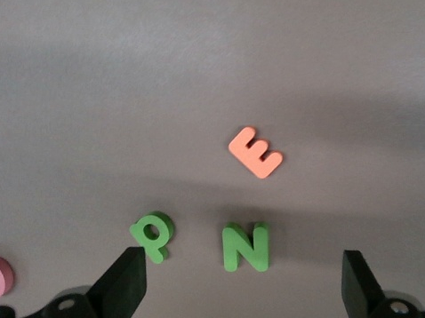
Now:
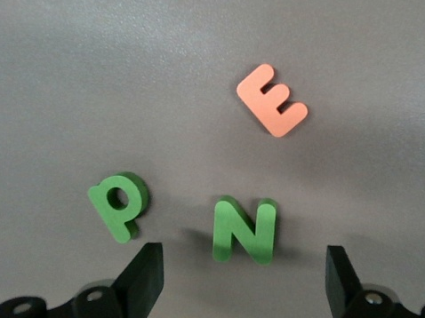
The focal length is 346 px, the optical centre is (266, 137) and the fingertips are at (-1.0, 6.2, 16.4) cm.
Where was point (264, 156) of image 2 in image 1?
[254, 192]
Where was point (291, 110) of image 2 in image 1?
[270, 158]
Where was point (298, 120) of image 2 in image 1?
[276, 164]
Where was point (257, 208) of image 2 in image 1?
[253, 230]
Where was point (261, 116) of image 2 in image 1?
[249, 164]
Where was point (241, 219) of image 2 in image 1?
[242, 239]
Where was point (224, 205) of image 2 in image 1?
[228, 230]
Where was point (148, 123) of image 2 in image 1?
[167, 175]
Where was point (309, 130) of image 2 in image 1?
[286, 170]
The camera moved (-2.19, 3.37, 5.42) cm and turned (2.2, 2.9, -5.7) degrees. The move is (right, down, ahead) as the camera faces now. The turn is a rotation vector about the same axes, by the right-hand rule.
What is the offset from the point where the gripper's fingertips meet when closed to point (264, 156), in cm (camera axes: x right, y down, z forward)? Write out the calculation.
In image 1: (254, 192)
Lens distortion: small
With the camera's turn undone = (254, 192) rotated by (-2.2, -2.9, 5.7) degrees = (230, 204)
Shift in y = 204 - 156 = 48 px
Pixels from centre = 204 - 137 = 67 px
Depth = (focal length × move down - pixels from centre × move ahead) / shift = (346 × 3.37 - 67 × 5.42) / 48 = (1166.02 - 363.14) / 48 = 802.88 / 48 = 16.7 cm
Right of the camera = (x - centre x) × depth / focal length = (264 - 266) × 16.7 / 346 = -0.1 cm
Down from the camera = (y - centre y) × depth / focal length = (156 - 137) × 16.7 / 346 = 0.9 cm
From the fingertips = (right, down, depth) - fingertips = (-0.1, 0.9, 16.7) - (-1.0, 6.2, 16.4) = (0.9, -5.3, 0.3) cm
Between the fingers? no
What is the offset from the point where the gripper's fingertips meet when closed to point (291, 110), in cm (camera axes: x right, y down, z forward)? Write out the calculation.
In image 1: (270, 158)
Lens distortion: small
With the camera's turn undone = (270, 158) rotated by (-2.2, -2.9, 5.7) degrees = (250, 171)
Shift in y = 171 - 110 = 61 px
Pixels from centre = 171 - 137 = 34 px
Depth = (focal length × move down - pixels from centre × move ahead) / shift = (346 × 3.37 - 34 × 5.42) / 61 = (1166.02 - 184.28) / 61 = 981.74 / 61 = 16.1 cm
Right of the camera = (x - centre x) × depth / focal length = (291 - 266) × 16.1 / 346 = 1.2 cm
Down from the camera = (y - centre y) × depth / focal length = (110 - 137) × 16.1 / 346 = -1.3 cm
From the fingertips = (right, down, depth) - fingertips = (1.2, -1.3, 16.1) - (-1.0, 6.2, 16.4) = (2.2, -7.5, -0.3) cm
Between the fingers? no
